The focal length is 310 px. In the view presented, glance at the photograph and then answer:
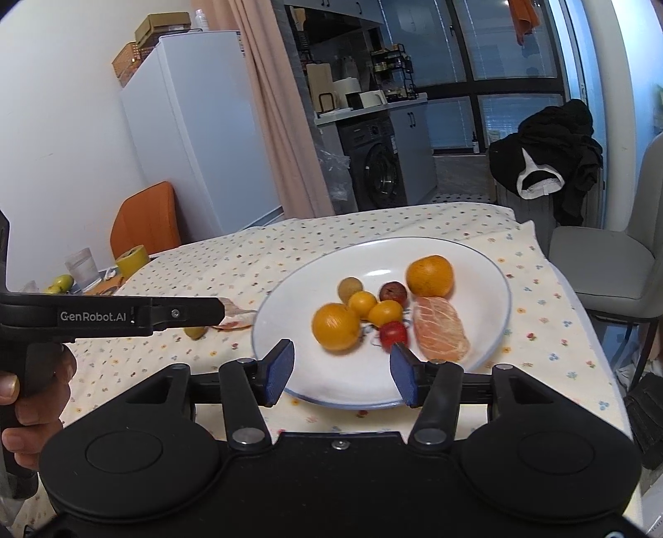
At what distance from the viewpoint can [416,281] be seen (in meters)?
0.254

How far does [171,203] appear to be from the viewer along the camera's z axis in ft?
3.512

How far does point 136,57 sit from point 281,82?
0.693 m

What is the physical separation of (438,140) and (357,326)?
274.7 cm

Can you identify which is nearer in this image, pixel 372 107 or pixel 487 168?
pixel 372 107

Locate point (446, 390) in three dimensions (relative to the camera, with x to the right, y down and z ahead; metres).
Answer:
(0.029, 0.032, 0.076)

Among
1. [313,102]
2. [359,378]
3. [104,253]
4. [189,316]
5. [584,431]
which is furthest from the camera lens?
[313,102]

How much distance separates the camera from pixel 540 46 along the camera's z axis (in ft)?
4.954

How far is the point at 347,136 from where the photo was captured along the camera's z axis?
1595 mm

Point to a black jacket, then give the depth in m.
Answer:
[551, 153], 0.796 m

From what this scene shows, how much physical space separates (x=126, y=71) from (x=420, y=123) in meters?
2.157

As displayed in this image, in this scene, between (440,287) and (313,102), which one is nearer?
(440,287)

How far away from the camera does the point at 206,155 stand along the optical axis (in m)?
0.992

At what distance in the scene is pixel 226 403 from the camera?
2.71 inches

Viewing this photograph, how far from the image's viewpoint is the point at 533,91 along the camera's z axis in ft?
5.795

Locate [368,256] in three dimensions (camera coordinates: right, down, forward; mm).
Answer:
(28, -18, 320)

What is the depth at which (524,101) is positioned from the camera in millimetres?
1888

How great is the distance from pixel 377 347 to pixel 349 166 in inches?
60.52
